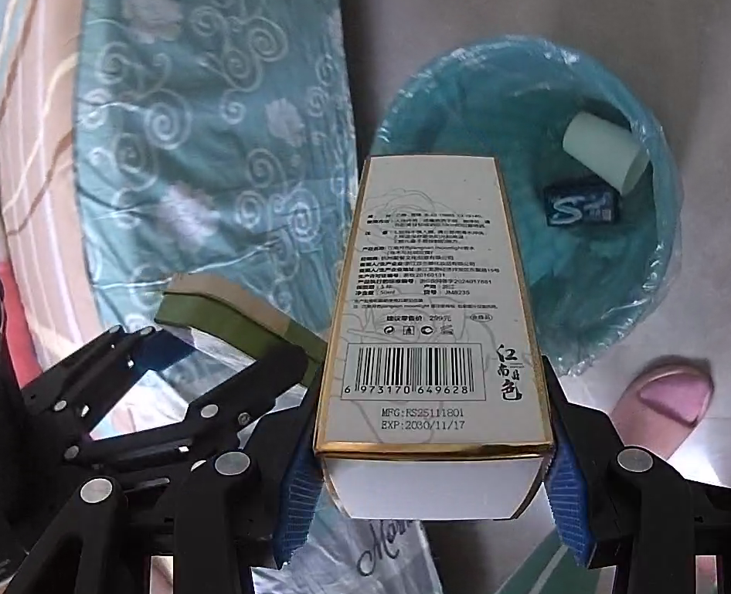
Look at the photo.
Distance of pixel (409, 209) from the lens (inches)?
About 5.3 in

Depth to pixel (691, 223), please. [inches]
About 17.1 in

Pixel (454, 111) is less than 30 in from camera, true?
Yes

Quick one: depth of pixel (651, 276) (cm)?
About 25.8 cm

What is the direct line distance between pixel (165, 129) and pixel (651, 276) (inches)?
About 17.2 in

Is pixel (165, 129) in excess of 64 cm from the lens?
No

